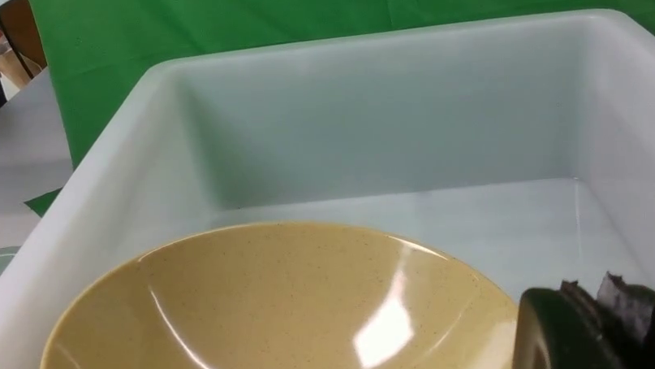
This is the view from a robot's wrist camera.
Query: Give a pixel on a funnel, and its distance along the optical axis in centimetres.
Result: Not in the image
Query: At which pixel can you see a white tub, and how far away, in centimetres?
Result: (400, 115), 64.4 cm
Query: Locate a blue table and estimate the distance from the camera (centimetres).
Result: Blue table not found
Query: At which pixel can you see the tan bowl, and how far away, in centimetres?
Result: (270, 334), 42.3 cm
